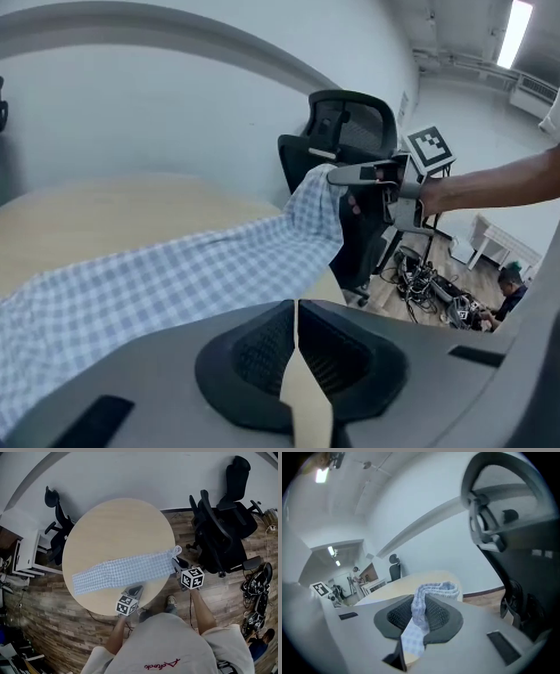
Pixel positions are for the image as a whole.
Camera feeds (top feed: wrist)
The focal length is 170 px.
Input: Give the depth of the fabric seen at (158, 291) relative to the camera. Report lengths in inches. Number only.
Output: 7.1
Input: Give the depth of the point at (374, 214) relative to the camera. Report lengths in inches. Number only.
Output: 10.7
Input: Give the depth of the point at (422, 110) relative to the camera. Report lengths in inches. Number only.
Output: 94.3
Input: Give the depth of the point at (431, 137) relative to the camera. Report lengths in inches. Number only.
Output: 6.8
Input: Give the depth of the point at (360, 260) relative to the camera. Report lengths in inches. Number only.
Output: 26.2
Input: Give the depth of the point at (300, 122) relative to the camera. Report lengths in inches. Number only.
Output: 52.1
